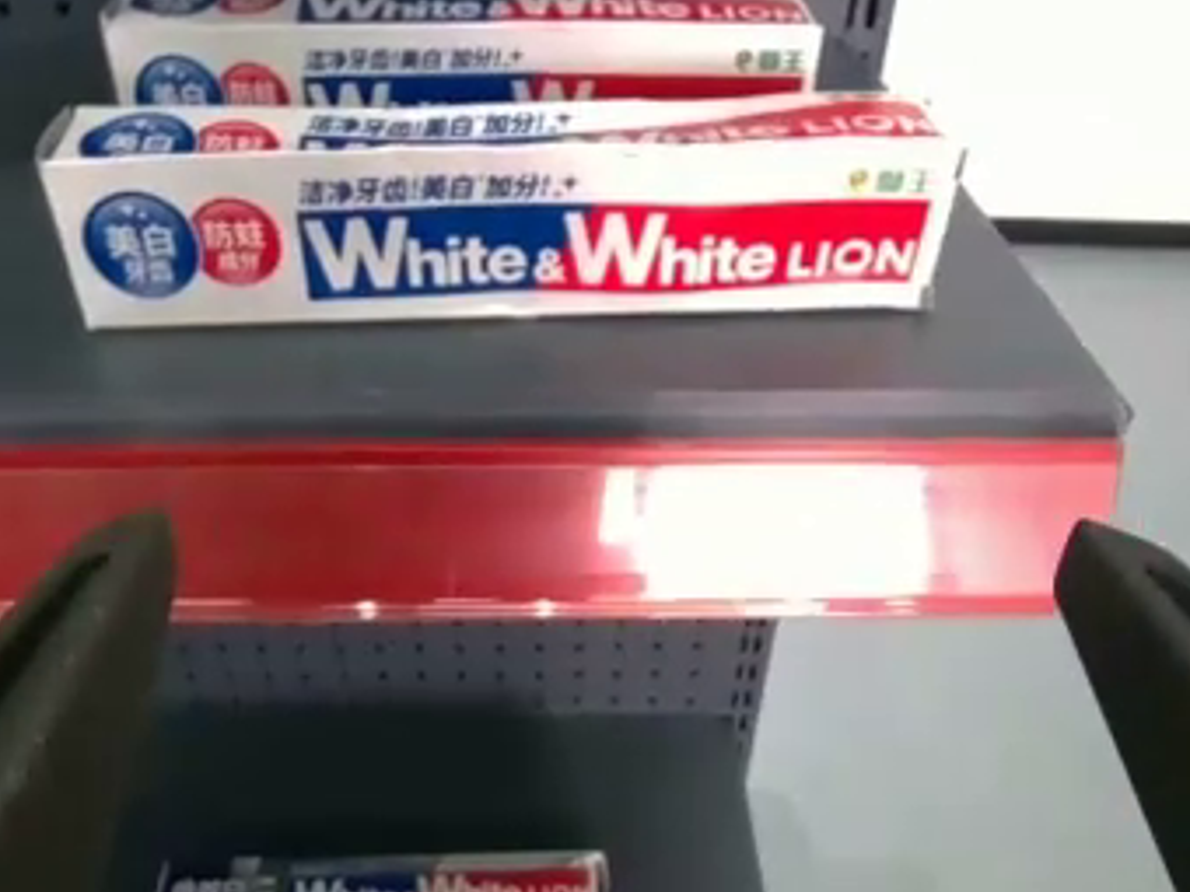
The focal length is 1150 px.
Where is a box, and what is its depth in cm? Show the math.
Position in the image: (383, 47)
Opposite edges: (106, 47), (817, 47)
Size in pixels = 817 − 106 = 711 px
True size ≈ 20.9 cm
Depth = focal length × true size ÷ size in pixels = 1150 × 20.9 ÷ 711 = 33.8 cm
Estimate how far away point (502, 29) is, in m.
0.332
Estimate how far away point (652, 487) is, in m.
0.252
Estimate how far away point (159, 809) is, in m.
0.681
